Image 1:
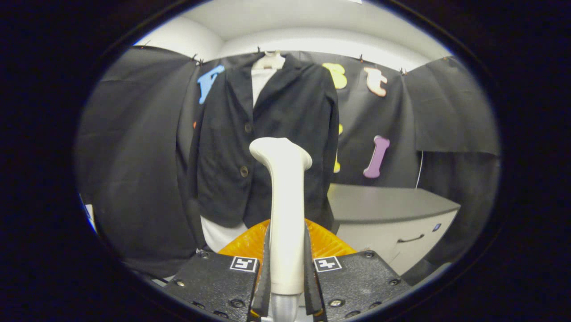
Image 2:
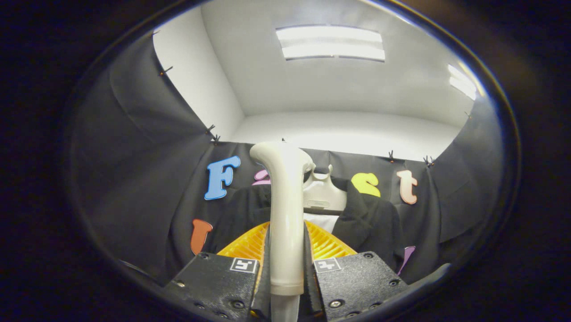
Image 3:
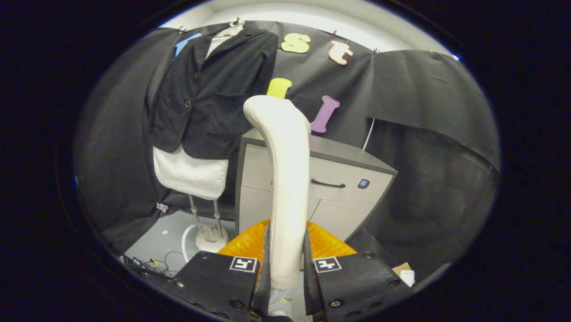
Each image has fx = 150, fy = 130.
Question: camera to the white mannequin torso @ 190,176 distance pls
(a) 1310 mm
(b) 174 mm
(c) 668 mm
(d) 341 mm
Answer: b

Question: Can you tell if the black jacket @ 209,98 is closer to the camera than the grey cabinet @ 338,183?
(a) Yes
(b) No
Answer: a

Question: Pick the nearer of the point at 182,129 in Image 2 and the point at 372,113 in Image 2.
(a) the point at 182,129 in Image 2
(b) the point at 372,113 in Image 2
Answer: a

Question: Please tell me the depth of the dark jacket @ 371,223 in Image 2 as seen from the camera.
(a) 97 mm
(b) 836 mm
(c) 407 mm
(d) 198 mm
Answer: a

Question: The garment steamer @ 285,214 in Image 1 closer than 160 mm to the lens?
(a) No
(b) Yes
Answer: b

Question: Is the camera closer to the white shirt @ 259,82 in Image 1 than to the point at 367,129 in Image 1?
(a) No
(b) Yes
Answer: b

